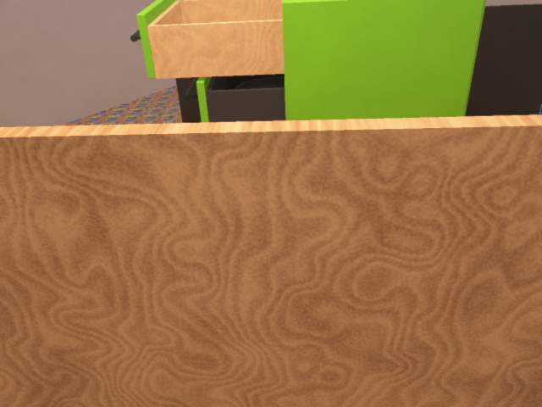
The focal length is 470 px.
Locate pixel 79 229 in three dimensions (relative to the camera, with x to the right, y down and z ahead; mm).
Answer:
(-164, 22, 402)

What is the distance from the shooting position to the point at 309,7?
2.168 feet

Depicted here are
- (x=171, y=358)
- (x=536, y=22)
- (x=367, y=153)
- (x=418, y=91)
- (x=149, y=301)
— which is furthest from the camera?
(x=536, y=22)

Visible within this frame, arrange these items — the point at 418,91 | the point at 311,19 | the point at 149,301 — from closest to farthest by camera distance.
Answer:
the point at 149,301 → the point at 311,19 → the point at 418,91

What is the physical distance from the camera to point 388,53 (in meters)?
0.693

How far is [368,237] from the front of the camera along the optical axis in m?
0.391

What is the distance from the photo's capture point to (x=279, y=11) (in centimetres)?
88.1

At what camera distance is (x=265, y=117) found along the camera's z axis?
0.759 m

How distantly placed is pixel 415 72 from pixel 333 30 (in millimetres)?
141

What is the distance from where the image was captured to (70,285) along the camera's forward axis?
0.438 metres

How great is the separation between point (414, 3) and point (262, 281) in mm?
468

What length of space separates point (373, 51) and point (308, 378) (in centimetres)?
46.6

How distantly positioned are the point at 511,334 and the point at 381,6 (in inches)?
18.08

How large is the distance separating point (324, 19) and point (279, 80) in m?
0.243

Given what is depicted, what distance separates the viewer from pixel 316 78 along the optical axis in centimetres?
71.4

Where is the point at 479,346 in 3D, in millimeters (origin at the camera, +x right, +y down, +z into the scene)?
(201, 137, 452)

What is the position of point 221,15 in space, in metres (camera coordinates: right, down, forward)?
(-0.093, -0.354, 0.887)

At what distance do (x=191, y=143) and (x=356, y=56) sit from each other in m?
0.426

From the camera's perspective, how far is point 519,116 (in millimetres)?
348

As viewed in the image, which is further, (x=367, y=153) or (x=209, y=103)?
(x=209, y=103)

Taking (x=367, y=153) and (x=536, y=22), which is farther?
(x=536, y=22)

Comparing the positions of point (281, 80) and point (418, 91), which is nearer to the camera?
point (418, 91)

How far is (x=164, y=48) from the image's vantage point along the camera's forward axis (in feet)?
2.311
